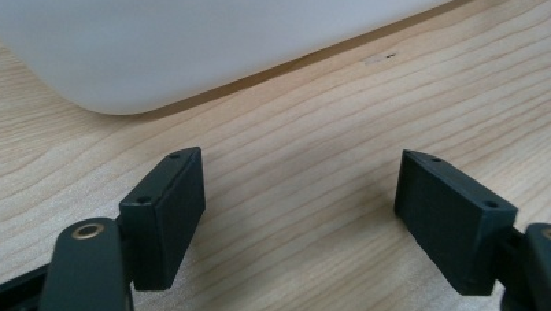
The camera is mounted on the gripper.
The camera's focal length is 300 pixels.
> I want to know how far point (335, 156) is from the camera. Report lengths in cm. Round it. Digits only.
12
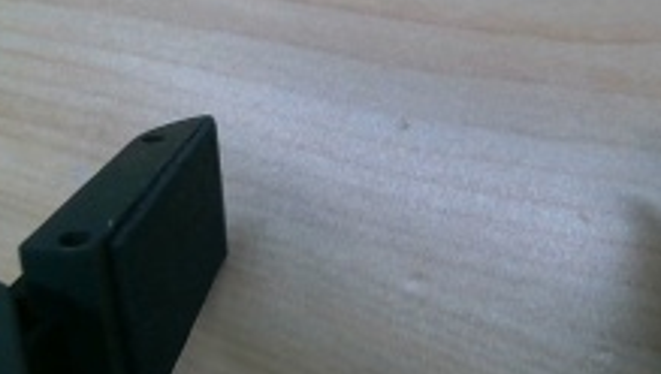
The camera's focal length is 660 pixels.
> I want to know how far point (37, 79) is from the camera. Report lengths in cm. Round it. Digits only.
12
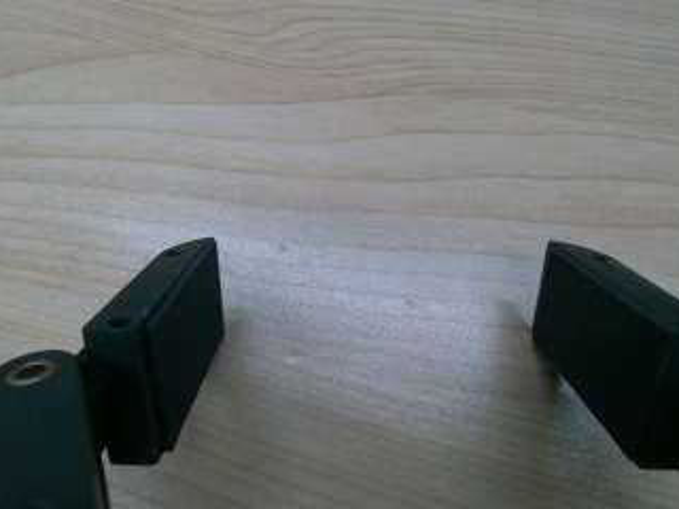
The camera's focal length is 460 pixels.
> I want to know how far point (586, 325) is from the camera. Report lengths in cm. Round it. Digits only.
8
